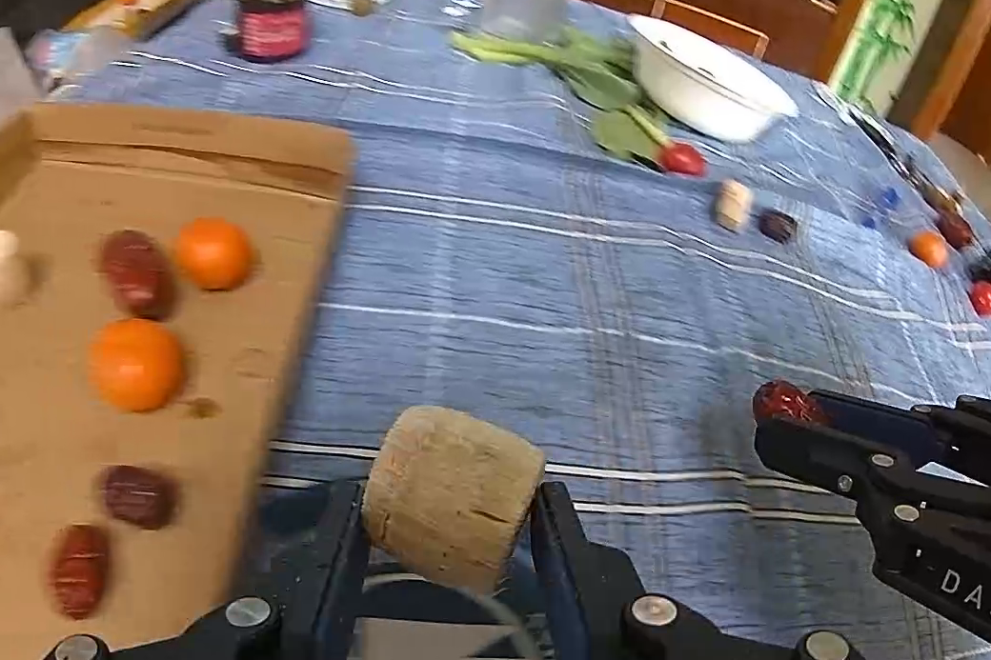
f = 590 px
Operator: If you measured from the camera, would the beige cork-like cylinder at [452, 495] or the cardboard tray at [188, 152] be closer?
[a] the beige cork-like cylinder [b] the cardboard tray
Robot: [a]
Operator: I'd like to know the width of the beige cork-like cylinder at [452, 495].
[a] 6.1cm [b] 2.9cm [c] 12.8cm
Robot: [b]
